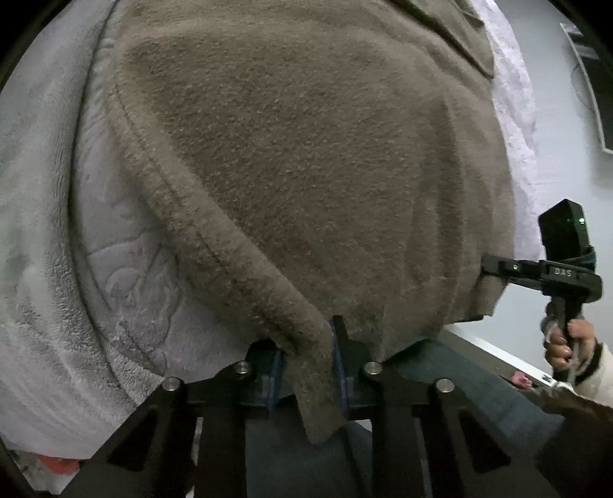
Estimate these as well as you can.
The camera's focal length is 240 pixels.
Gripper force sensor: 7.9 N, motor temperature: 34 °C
How far does the camera sit from the quilted mattress at (127, 268)? Reply in plain English.
It's about 0.087 m away.
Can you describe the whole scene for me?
A large piece of soft brown fabric is spread over a pale, quilted surface, with a grey fuzzy cloth along the left side. Black gripper jaws at the bottom are closing on one part of the brown fabric. On the right, a hand holds another black gripper at the fabric's edge.
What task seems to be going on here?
Handling or folding a piece of fabric
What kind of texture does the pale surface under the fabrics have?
A raised, quilted pattern
What distance is the brown fleece garment at (307, 172) from the camera at? Reply in plain English.
It's 0.106 m away.
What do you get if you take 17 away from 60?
Taking 17 away from 60 leaves 43.
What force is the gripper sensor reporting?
The gripper force sensor is reporting 7.9 N.
